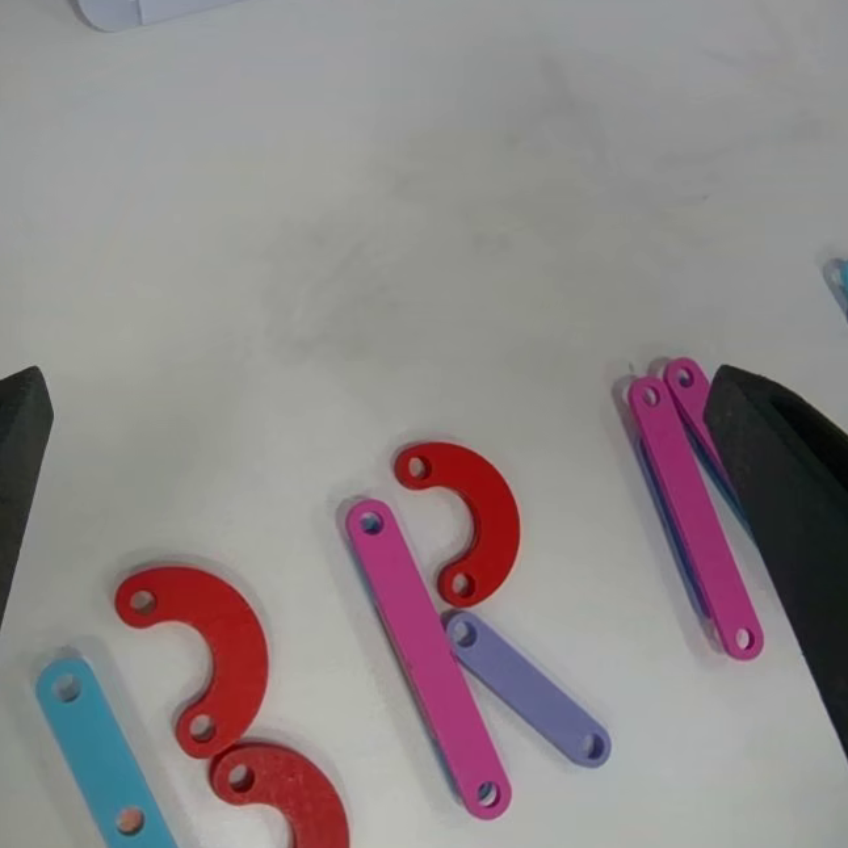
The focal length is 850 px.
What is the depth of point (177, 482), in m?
0.328
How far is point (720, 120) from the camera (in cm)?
43.6
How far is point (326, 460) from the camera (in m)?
0.345
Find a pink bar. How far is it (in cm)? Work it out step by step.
Position in the image: (456, 725)
Endpoints: (360, 501), (494, 817)
Apparent size = sqrt((494 - 360)^2 + (817 - 501)^2) = 343 px
Physical size: about 13.1 cm
Depth = focal length * physical size / apparent size = 850 * 13.1 / 343 = 32.5 cm
